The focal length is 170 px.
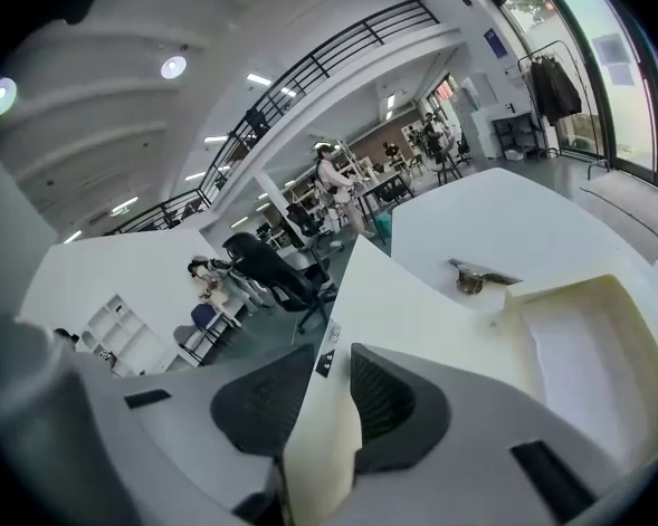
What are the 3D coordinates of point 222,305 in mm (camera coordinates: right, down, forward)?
(-2052, 818, 2926)

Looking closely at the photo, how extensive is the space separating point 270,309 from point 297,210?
2.052 m

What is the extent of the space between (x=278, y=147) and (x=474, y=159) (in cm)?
494.3

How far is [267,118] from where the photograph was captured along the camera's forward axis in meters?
3.384

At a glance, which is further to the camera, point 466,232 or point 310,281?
point 310,281

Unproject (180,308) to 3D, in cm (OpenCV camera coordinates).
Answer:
(-266.6, 81.7, 242.4)

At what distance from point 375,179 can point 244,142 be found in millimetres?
3734

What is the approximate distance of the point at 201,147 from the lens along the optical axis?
5.031 metres

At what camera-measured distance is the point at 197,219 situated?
4451 mm

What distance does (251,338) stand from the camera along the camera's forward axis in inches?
90.06

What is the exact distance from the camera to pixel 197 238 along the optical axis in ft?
10.149

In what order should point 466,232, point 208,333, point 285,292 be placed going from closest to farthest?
point 466,232 → point 285,292 → point 208,333

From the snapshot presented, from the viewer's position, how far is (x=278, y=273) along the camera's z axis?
1233mm

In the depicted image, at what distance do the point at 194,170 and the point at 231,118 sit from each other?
2.909 m

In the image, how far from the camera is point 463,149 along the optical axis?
3.428m

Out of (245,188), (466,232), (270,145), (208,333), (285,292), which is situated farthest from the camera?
(245,188)

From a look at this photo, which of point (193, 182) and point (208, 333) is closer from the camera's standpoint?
point (208, 333)

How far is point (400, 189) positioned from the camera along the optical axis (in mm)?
3268

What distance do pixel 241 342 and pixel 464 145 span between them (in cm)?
689.3

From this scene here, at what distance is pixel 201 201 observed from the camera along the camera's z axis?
4931 millimetres

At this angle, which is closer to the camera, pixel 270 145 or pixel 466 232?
pixel 466 232

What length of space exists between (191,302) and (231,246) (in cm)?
254.6

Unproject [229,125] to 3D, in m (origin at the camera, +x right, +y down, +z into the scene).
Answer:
(-3.901, -5.341, 4.966)
